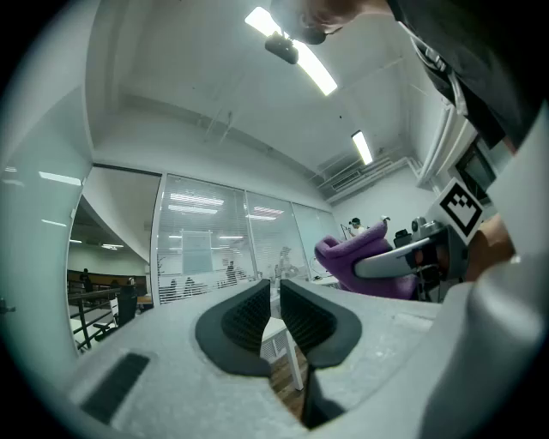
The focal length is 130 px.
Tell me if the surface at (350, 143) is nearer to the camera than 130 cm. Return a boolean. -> false
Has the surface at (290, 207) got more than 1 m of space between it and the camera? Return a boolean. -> true
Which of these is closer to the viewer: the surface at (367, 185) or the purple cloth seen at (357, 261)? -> the purple cloth seen at (357, 261)
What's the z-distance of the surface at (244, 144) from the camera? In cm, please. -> about 236.3 cm
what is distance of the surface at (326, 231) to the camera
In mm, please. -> about 3329 mm
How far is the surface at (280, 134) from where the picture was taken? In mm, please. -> about 2250 mm
